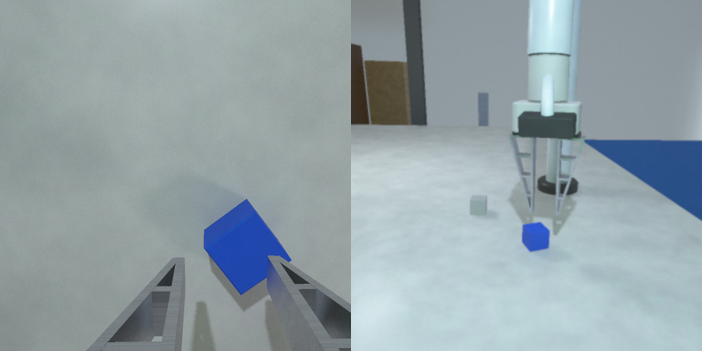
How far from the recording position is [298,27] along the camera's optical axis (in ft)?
0.52

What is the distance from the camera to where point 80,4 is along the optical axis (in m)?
0.17

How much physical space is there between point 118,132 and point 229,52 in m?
0.07

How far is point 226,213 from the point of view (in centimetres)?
17.4

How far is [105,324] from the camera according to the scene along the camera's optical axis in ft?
0.63

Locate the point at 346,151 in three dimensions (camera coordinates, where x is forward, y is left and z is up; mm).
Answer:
(165, -92, 13)

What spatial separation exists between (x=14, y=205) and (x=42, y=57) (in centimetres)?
8.4

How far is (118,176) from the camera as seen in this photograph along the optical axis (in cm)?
17.8

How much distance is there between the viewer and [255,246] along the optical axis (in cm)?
14.6

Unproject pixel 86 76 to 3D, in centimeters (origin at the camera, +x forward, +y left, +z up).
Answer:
(17.2, 4.8, 5.3)

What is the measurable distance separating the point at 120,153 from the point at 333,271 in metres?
0.14

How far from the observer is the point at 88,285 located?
0.621ft

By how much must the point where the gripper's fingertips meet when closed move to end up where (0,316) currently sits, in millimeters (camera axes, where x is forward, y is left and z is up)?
(76, 125, -47)

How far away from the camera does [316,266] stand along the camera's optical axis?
175 mm

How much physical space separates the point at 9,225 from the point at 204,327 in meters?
0.13

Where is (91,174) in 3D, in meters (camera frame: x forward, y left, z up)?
(0.179, 0.047, 0.001)

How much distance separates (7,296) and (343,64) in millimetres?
231

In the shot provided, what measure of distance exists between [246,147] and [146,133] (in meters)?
0.06

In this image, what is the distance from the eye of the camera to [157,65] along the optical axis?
0.17 m
